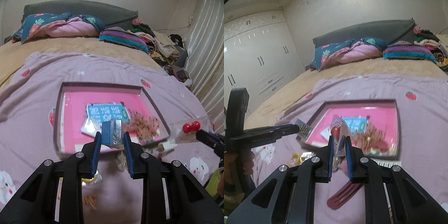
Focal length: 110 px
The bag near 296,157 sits 30.1 centimeters from the camera.
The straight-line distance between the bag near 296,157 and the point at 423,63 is 117.6 centimeters.
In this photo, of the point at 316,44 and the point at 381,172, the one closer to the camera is the point at 381,172.
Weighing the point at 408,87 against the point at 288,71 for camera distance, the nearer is the point at 408,87.
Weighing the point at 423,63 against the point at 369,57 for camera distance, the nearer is the point at 423,63.
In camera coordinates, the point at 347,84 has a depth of 62.7 centimeters.
